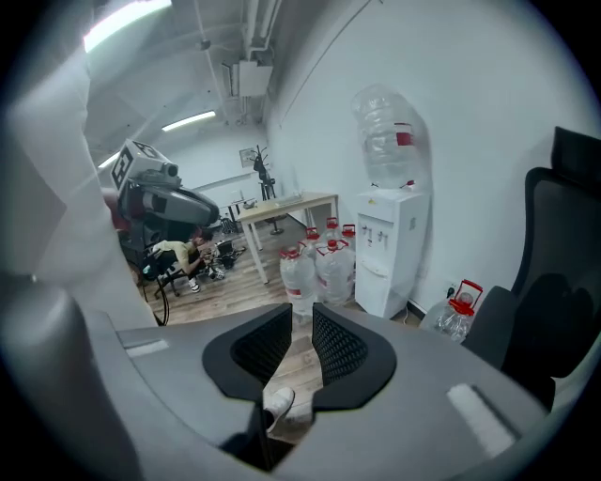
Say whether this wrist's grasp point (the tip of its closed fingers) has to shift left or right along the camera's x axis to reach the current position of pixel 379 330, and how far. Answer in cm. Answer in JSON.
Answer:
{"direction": "right", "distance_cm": 4.9}

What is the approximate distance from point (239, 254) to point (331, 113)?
7.690 feet

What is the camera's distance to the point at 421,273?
0.728 meters

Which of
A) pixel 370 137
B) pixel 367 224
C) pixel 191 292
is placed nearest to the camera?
pixel 370 137

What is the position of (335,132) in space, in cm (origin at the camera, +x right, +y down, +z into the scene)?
(32.1, -94.1, 113.7)

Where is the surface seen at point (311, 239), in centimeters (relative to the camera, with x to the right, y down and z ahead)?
(8.3, 3.7, 115.1)

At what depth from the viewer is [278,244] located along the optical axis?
2.391 m

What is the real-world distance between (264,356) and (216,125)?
17.099 feet

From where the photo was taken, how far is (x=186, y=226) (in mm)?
185

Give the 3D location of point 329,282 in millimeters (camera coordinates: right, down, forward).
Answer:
(207, 354, 1012)

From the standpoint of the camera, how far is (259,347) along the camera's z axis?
0.069m

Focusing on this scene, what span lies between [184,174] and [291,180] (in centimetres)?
344.4

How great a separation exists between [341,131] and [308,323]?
1593 millimetres

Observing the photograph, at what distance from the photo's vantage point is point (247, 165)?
3978 mm

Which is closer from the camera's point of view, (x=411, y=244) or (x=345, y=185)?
(x=411, y=244)

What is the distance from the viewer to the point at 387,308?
0.749 meters

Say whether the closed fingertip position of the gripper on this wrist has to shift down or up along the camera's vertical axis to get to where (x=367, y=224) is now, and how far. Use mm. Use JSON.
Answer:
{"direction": "up", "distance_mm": 105}

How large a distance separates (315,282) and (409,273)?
25.52 inches

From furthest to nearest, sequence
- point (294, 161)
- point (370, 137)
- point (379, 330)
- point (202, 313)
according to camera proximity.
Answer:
point (294, 161) > point (202, 313) > point (370, 137) > point (379, 330)

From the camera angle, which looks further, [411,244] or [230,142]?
[230,142]

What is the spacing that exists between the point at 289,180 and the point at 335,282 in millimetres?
2364

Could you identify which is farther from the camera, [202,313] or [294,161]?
[294,161]

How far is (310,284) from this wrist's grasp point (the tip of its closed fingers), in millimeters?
946

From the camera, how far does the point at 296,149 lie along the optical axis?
208.8 centimetres

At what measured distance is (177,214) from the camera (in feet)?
0.485

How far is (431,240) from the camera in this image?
24.89 inches

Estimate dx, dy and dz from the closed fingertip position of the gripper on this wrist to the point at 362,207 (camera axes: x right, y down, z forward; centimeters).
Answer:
(33.7, -19.9, 61.1)
